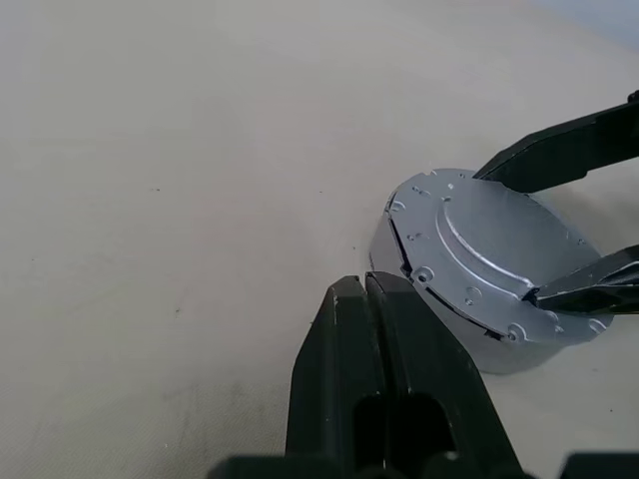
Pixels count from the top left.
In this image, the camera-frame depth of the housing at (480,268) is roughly 0.13 m.
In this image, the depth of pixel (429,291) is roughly 0.13 m.
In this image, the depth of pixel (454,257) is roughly 0.13 m.
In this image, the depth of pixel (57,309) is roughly 0.13 m.
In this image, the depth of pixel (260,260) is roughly 0.16 m.
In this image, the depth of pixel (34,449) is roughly 0.10 m.
